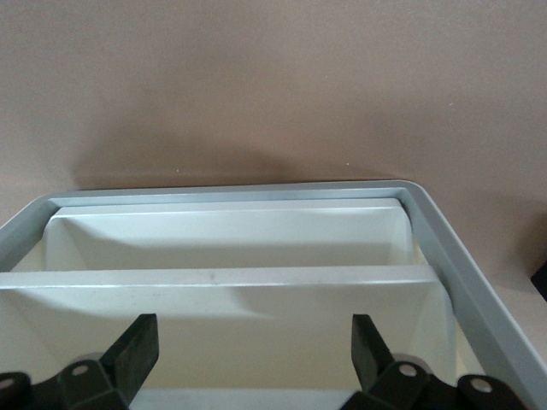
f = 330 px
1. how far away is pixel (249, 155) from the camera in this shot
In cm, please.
About 23.4 centimetres from the camera.
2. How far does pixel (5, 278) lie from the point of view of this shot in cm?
It's roughly 18.5 centimetres from the lens.
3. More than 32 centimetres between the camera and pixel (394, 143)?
no
